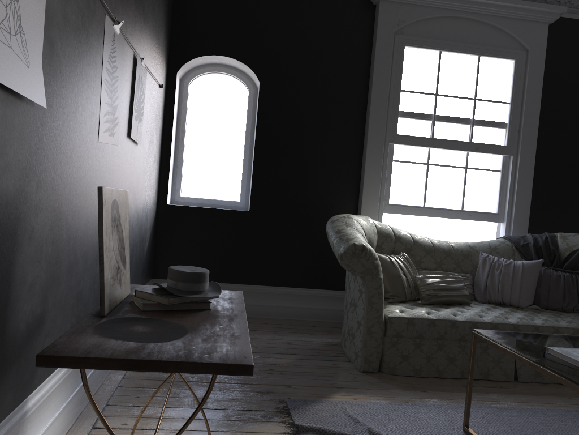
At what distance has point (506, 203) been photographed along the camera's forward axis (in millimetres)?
5374

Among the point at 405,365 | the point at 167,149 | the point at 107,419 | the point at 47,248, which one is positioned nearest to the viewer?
the point at 47,248

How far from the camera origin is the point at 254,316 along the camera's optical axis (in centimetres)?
515

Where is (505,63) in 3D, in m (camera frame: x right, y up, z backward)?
(2.29, 1.73, -5.30)

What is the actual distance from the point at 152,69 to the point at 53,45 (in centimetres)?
228

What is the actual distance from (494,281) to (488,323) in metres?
0.81

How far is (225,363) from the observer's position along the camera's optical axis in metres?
1.32

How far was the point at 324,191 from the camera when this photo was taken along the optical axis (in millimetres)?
5220

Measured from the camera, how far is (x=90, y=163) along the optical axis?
8.31 feet

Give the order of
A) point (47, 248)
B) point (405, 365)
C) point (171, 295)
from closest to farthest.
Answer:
1. point (171, 295)
2. point (47, 248)
3. point (405, 365)

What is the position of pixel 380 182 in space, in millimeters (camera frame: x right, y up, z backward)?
(946, 470, -5195)

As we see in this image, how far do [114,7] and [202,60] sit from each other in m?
2.43

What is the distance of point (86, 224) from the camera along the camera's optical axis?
2548 millimetres

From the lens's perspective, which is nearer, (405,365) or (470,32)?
(405,365)

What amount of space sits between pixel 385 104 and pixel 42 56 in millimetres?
3853

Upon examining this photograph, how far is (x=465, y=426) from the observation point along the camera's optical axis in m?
2.74

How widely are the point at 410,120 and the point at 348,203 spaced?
3.50 feet

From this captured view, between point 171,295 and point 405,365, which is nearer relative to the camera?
point 171,295

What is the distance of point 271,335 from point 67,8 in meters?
3.18

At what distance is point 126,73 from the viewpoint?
3.19 m

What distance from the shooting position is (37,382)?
2.03m

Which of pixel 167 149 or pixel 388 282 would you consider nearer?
pixel 388 282

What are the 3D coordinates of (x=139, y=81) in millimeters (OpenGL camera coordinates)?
(-1058, 1033, -3548)
